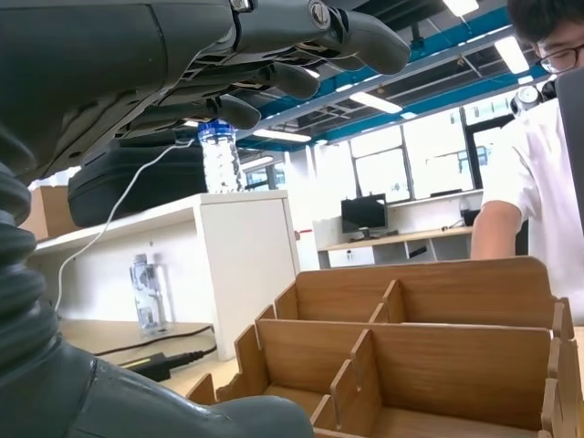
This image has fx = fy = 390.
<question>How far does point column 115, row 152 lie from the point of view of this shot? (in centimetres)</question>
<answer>67.2 centimetres</answer>
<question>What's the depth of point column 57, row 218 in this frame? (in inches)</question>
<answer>35.8 inches</answer>
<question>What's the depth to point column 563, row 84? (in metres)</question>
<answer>0.248 metres</answer>
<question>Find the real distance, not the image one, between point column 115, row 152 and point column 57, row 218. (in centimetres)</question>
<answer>35.3 centimetres</answer>
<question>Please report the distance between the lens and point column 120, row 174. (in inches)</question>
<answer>26.2 inches</answer>
